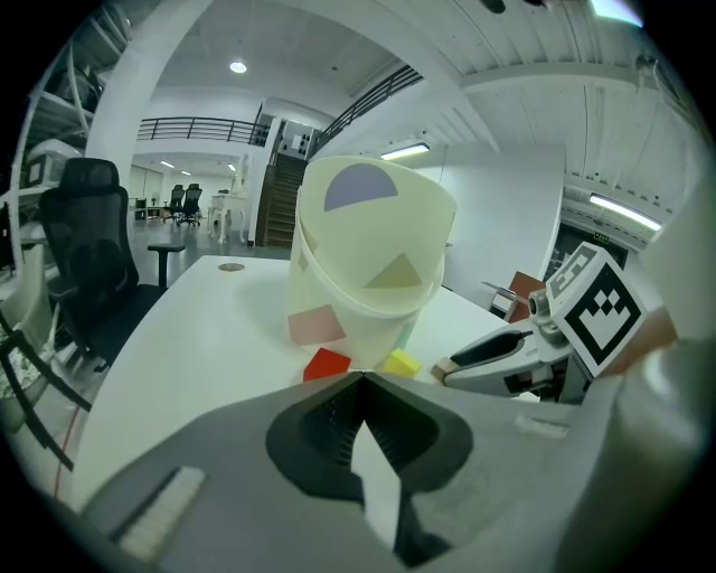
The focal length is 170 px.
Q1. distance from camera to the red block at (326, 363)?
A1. 128 mm

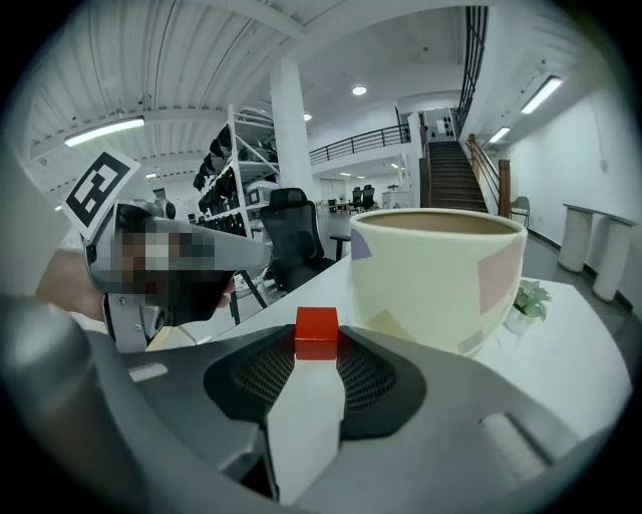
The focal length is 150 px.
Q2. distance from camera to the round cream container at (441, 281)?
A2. 73 mm

